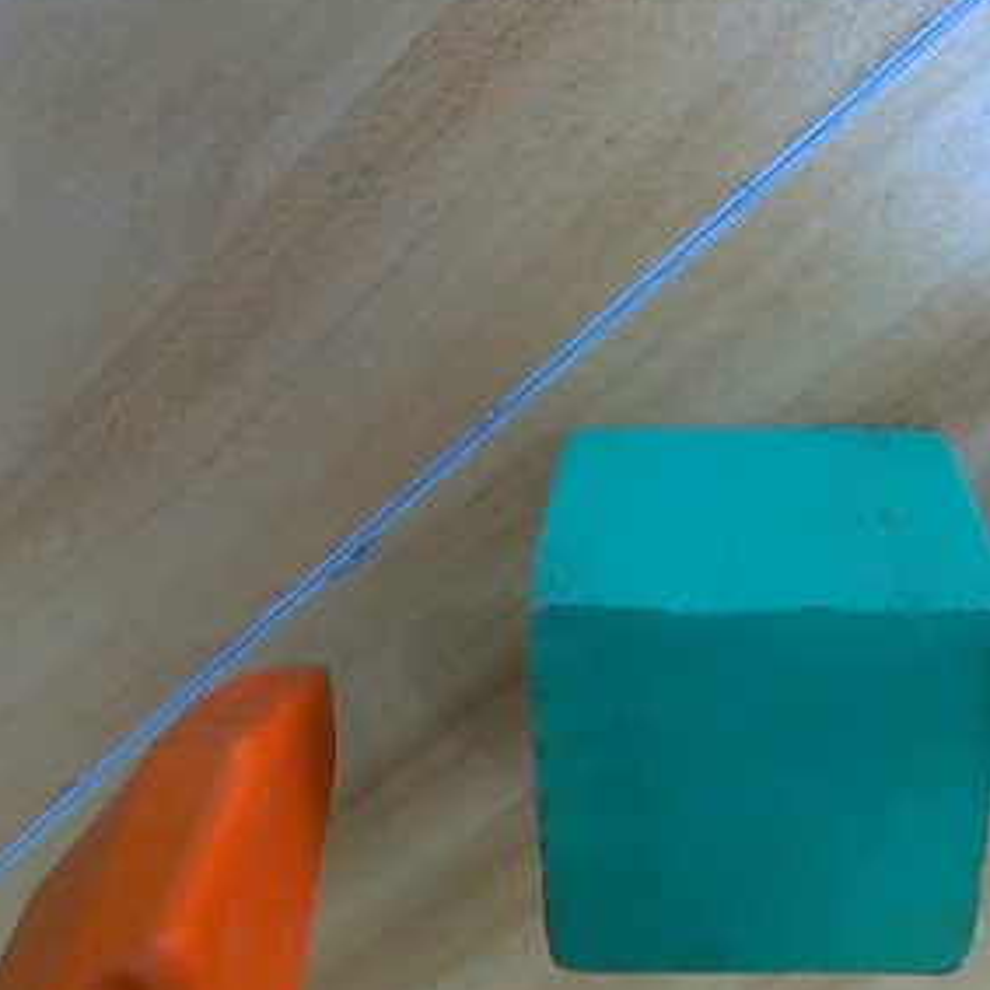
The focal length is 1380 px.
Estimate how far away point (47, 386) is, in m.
0.15
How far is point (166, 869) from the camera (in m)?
0.10
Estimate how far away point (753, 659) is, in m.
0.12
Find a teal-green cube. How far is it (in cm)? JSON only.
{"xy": [771, 690], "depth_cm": 11.9}
